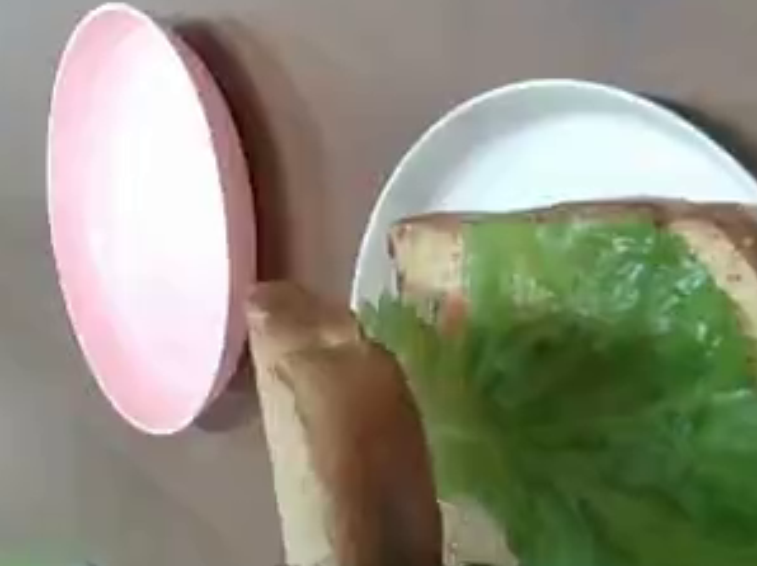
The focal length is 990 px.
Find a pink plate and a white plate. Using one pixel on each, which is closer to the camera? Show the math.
Pink plate: pixel (151, 222), depth ≈ 48.9 cm
White plate: pixel (524, 145), depth ≈ 28.1 cm
Compare the depths: 28.1 < 48.9
Answer: white plate
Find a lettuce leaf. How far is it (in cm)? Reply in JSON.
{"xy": [603, 412], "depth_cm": 22.9}
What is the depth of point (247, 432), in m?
0.452
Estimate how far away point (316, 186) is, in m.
0.381
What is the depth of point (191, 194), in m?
0.452
